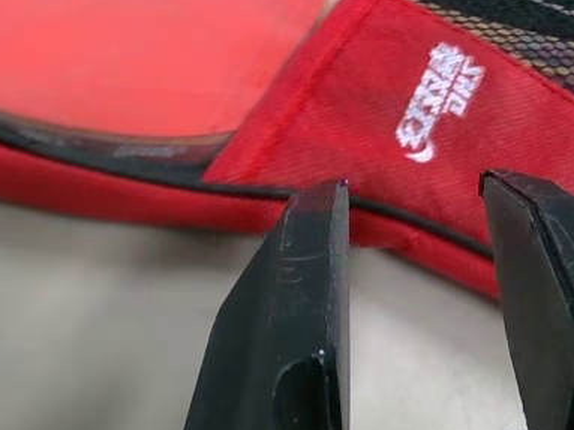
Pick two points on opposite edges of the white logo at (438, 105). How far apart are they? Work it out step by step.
Actual size ≈ 1.3 cm
Edge pixels: (414, 93), (460, 116)
Apparent size = √((460 − 414)² + (116 − 93)²) = 51 px
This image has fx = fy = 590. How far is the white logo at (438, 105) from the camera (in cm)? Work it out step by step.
Depth = focal length × actual size / apparent size = 590 × 1.3 / 51 = 15.0 cm
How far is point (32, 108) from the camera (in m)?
0.14
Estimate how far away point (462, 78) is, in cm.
15.7
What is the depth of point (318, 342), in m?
0.06
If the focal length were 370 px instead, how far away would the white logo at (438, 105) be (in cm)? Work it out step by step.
Depth = focal length × actual size / apparent size = 370 × 1.3 / 51 = 9.4 cm
